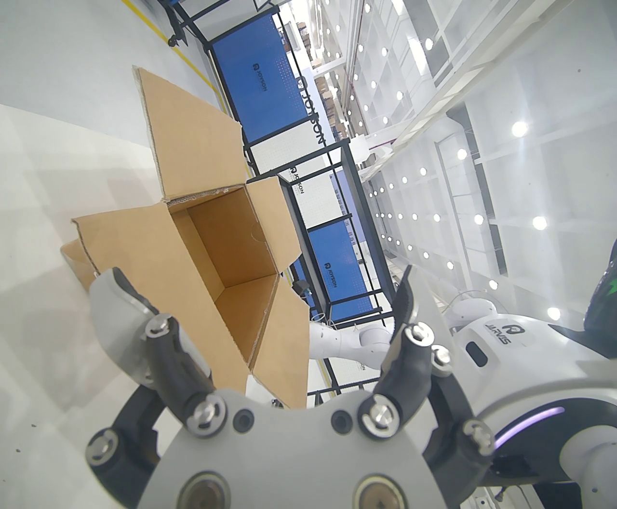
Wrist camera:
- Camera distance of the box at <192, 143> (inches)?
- That's 10.8 inches.
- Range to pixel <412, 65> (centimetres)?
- The camera is 417.6 centimetres from pixel <412, 65>.
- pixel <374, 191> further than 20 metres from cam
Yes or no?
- No.
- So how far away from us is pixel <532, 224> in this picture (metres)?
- About 3.668 metres.
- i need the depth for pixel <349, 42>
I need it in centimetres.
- Roughly 463.1 centimetres from the viewpoint.
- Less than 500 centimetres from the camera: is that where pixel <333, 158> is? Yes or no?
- Yes.
